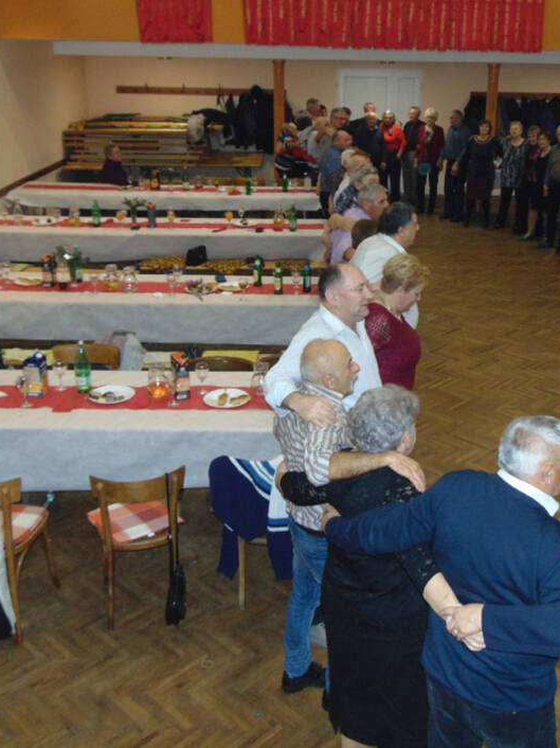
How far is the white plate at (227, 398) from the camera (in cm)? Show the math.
Endpoints: (203, 398), (251, 398)
Actual size ≈ 27.2 cm
Apparent size = 251 - 203 = 48 px
Focal length ≈ 810 px
Depth = focal length × actual size / apparent size = 810 × 27.2 / 48 = 459.0 cm
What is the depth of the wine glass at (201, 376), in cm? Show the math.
Endpoints: (197, 361), (203, 386)
Actual size ≈ 14.9 cm
Apparent size = √((203 - 197)² + (386 - 361)²) = 26 px
Depth = focal length × actual size / apparent size = 810 × 14.9 / 26 = 464.2 cm
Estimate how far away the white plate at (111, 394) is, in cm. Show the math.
Endpoints: (88, 394), (135, 394)
Actual size ≈ 26.2 cm
Apparent size = 135 - 88 = 47 px
Depth = focal length × actual size / apparent size = 810 × 26.2 / 47 = 451.5 cm
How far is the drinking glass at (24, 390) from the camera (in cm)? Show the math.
Endpoints: (21, 372), (26, 408)
Actual size ≈ 19.7 cm
Apparent size = √((26 - 21)² + (408 - 372)²) = 36 px
Depth = focal length × actual size / apparent size = 810 × 19.7 / 36 = 443.2 cm
